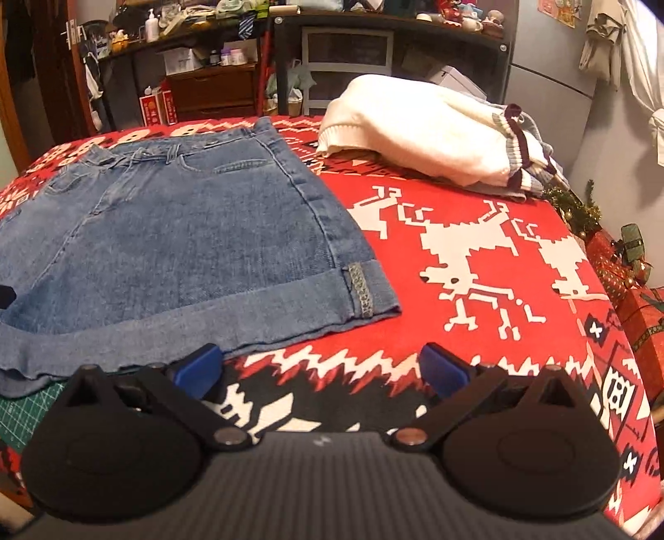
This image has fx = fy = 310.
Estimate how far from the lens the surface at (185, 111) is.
Depth: 136.7 cm.
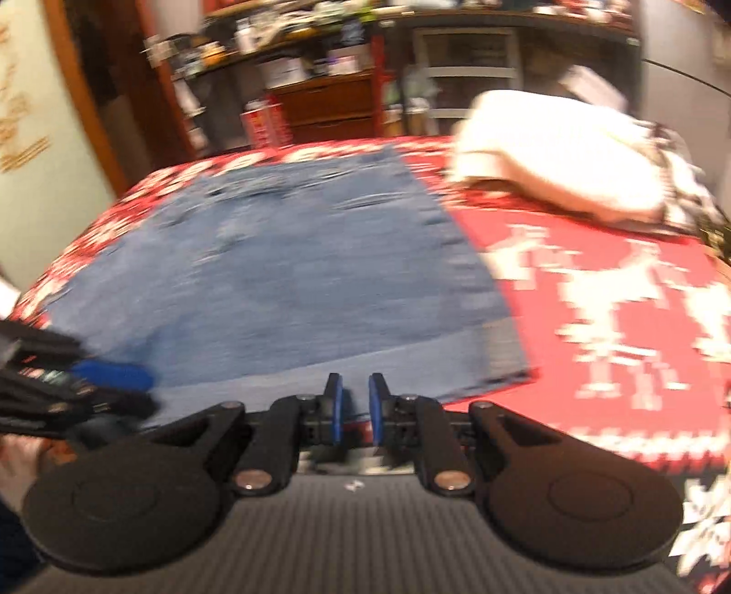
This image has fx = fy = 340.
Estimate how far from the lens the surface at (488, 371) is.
Depth: 16.7 cm.
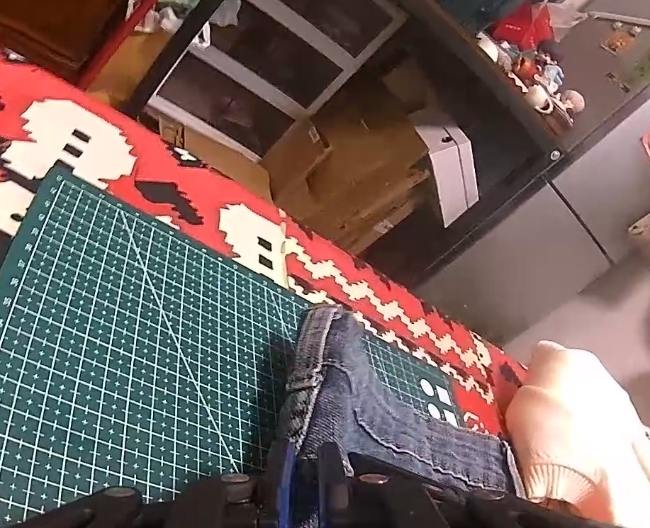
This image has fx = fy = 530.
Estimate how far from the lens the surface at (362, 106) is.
Depth: 150.6 cm.
